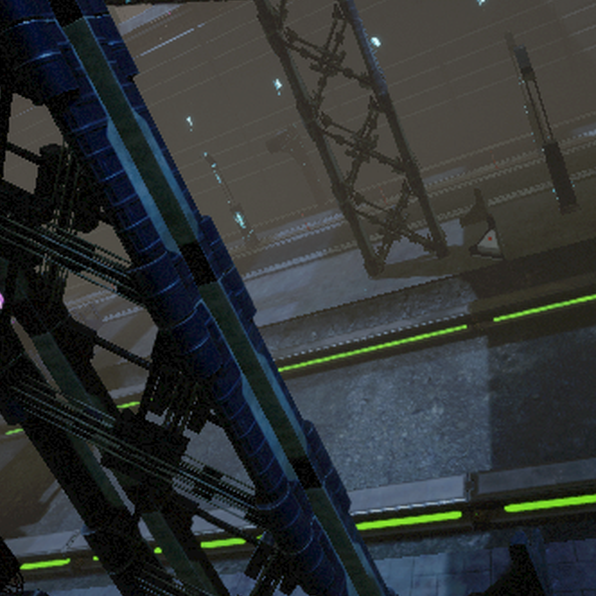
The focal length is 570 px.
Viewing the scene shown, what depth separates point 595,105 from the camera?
27237mm

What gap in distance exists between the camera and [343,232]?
1059 inches

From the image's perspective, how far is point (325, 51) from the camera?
56.3 ft

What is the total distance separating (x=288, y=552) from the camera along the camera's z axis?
22.6ft

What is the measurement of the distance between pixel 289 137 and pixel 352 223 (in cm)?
1306

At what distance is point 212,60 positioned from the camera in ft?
103

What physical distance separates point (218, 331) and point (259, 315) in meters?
16.0

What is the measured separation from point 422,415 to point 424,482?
10.1 feet

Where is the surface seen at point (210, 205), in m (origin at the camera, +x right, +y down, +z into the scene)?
(-5.42, -6.09, 36.40)

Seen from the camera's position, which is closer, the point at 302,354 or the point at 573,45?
the point at 302,354

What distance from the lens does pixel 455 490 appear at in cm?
1121

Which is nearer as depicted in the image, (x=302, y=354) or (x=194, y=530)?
(x=194, y=530)

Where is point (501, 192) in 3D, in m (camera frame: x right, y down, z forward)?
(8.39, -4.39, 22.65)

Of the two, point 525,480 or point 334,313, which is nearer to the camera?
point 525,480

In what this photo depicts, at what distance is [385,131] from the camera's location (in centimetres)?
3073

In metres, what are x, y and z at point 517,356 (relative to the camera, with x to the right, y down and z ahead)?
(5.78, 1.43, 15.01)

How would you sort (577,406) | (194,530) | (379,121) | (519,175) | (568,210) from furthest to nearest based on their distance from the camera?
(379,121), (519,175), (568,210), (194,530), (577,406)

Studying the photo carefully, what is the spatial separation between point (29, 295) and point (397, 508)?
25.4 feet

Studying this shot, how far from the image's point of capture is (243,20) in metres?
29.9

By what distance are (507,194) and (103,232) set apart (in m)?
27.6

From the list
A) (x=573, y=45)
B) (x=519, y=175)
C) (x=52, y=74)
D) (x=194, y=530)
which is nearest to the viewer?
(x=52, y=74)

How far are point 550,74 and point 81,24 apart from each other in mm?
27512

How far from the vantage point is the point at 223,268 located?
6.62 m
